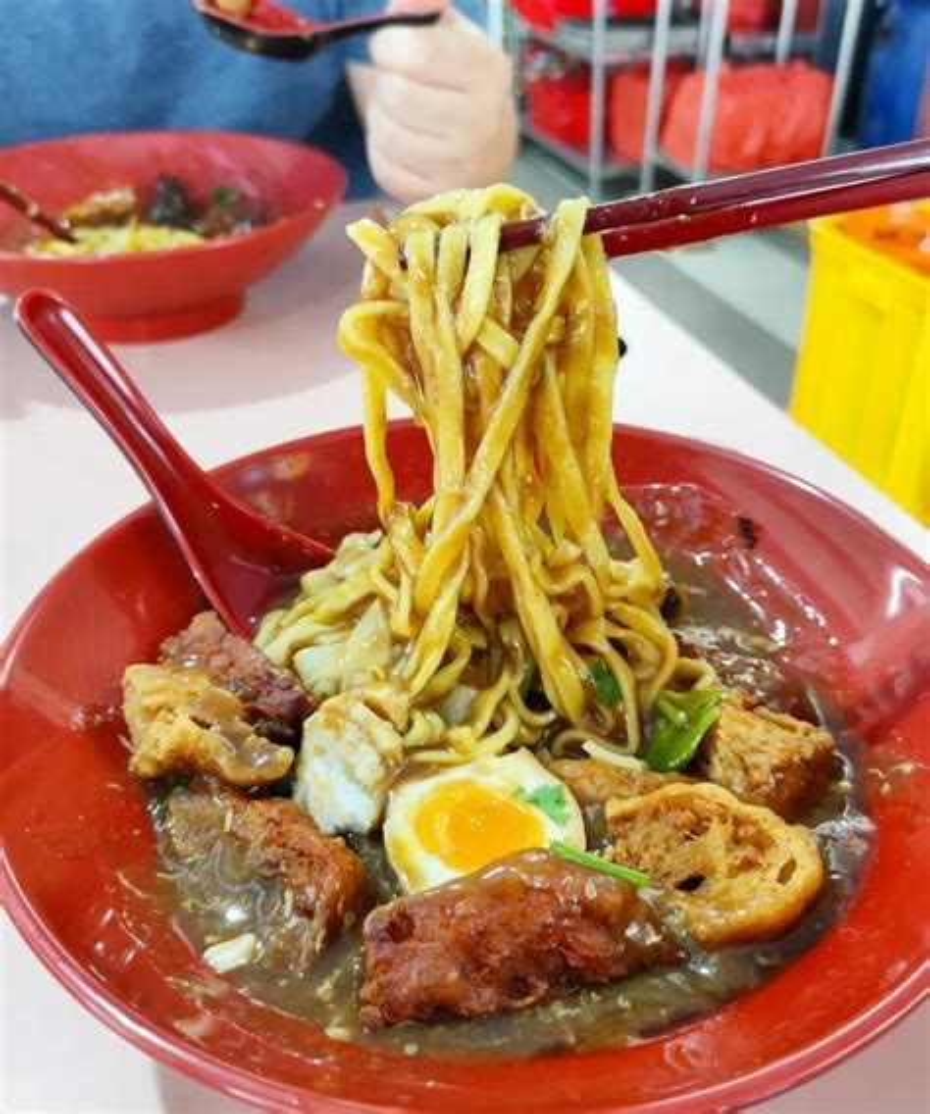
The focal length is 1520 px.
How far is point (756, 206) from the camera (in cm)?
36.1
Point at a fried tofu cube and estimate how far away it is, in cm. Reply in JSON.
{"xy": [719, 860], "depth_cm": 35.9}
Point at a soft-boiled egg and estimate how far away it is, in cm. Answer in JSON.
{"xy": [475, 818], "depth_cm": 37.8}
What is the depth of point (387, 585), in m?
0.428
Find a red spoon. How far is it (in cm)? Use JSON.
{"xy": [171, 475], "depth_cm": 43.6}
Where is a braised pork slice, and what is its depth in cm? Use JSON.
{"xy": [507, 942], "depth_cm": 33.4}
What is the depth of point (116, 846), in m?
0.359
